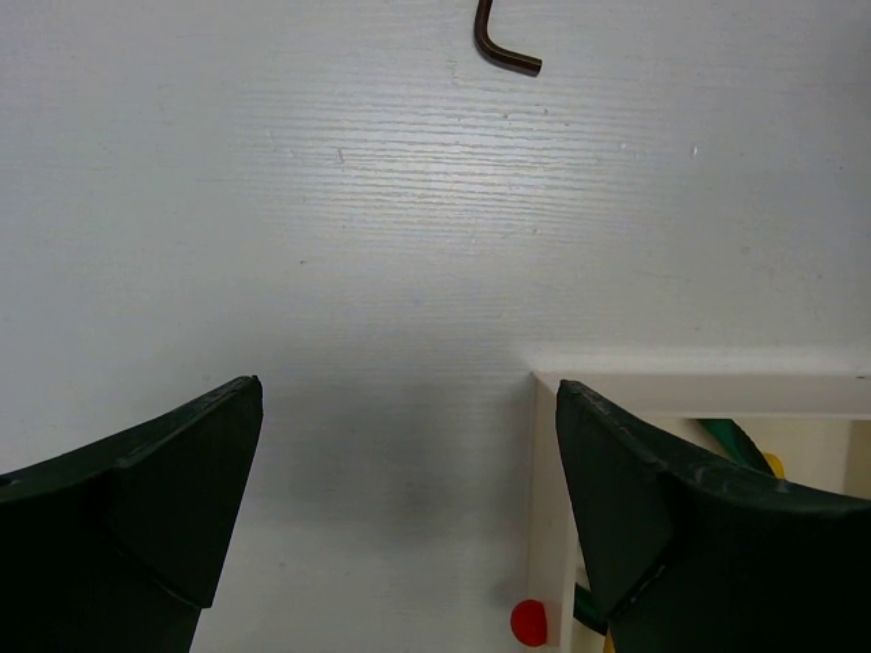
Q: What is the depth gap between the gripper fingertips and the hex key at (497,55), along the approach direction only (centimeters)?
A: 16.8 cm
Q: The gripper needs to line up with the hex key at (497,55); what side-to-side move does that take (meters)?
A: 0.037 m to the right
